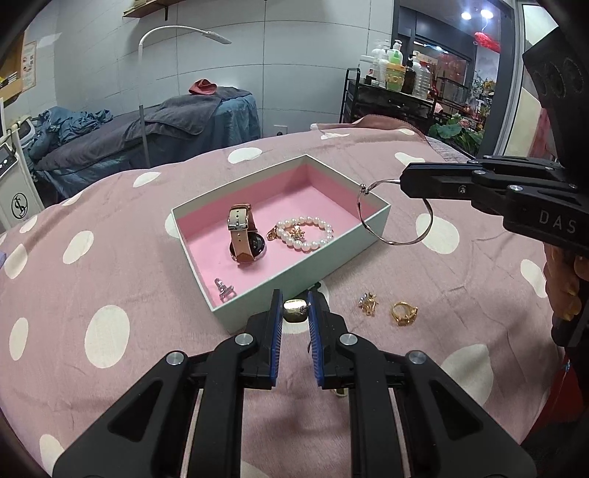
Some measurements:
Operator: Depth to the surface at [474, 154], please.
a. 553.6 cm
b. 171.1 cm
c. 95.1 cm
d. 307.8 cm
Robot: b
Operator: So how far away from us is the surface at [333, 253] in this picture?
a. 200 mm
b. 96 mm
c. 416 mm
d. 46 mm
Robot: a
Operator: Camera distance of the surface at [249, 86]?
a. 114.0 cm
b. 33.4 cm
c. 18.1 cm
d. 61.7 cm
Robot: a
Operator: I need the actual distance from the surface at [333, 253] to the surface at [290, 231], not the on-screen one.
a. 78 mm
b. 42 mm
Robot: a
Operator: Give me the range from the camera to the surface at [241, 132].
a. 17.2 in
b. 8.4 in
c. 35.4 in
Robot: c
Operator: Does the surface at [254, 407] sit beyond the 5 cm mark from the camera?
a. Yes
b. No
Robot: a
